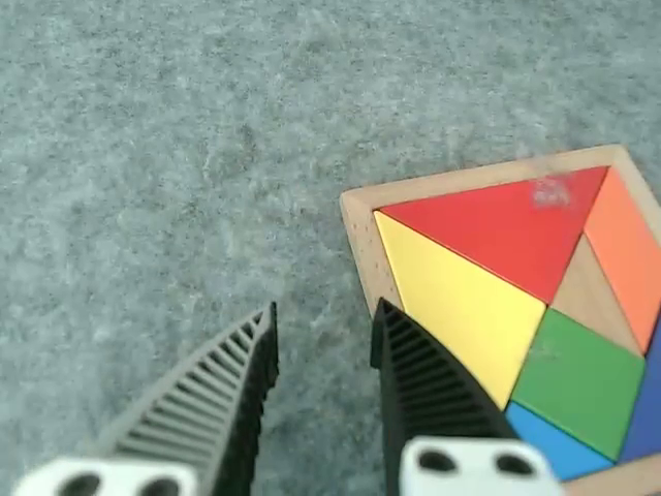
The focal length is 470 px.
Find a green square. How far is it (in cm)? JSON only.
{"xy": [578, 377], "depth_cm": 15.2}
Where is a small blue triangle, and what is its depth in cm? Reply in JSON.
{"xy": [558, 445], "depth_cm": 14.4}
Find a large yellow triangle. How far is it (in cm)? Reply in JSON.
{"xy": [465, 300], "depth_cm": 16.0}
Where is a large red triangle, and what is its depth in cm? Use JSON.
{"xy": [496, 221], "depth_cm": 17.2}
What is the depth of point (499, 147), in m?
0.20
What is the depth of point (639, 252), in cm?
16.9
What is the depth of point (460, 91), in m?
0.21
